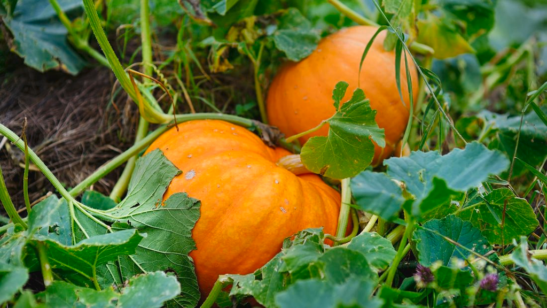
Is the green leaf located at (426, 180) more remote from the camera than the large orange pumpkin located at (242, 197)? Return a boolean.
False
Which is closer: pixel (102, 144), pixel (350, 146)? Use a full sentence.
Of pixel (350, 146) and pixel (102, 144), the one nearer the lens is pixel (350, 146).
What's the range from the camera to the pumpkin stem located at (293, 164)? Use a full sentence.
From the viewpoint of this photo, the pumpkin stem located at (293, 164) is 114.2 centimeters away.
What's the distance between the large orange pumpkin located at (242, 197) and the green leaf located at (426, 180)? Use a full sentence.
A straight line from the large orange pumpkin located at (242, 197) to the green leaf located at (426, 180) would be 29.9 centimeters long.
Which is more close to camera, pixel (319, 167) or pixel (421, 229)? Use a full sentence.
Depth-wise, of pixel (319, 167) and pixel (421, 229), the nearer is pixel (421, 229).
Please give distance of the pumpkin stem located at (293, 164) from pixel (319, 167). Use a full sentence.
The segment joining the pumpkin stem located at (293, 164) and pixel (319, 167) has a length of 8.4 centimeters.
